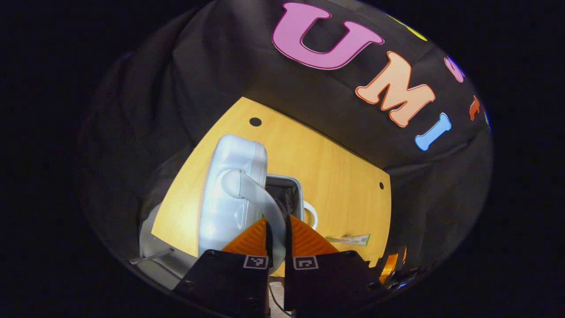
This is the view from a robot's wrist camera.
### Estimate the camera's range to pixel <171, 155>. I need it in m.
Looks like 0.690 m.

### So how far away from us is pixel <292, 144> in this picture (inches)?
23.4 in, roughly.

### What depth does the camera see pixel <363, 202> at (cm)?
Looks like 60.4 cm.

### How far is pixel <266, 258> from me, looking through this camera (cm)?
The depth is 6.5 cm.

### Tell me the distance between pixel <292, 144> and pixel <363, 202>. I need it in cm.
Best guess: 49.0 cm.

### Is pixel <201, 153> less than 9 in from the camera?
No.

